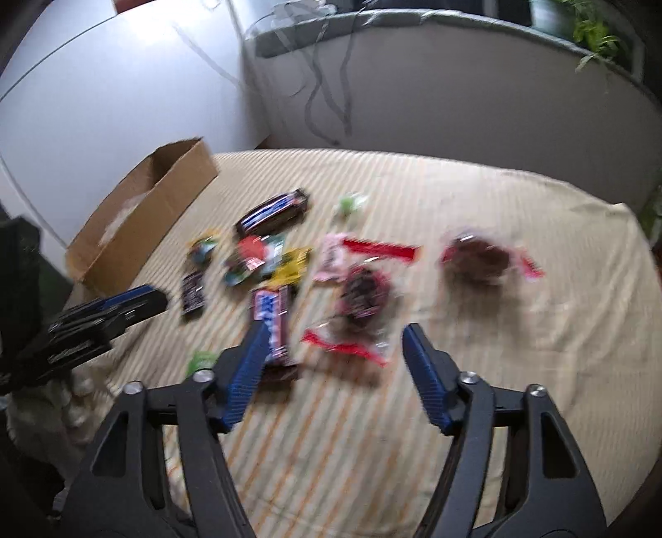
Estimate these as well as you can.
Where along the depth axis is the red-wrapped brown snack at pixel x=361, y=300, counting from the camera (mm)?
154 mm
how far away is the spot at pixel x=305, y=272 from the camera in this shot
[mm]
207 mm
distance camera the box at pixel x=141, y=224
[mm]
232 mm
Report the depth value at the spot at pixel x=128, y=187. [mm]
322 mm
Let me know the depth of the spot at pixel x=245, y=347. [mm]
92 mm
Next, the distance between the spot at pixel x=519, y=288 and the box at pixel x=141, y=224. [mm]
380 mm
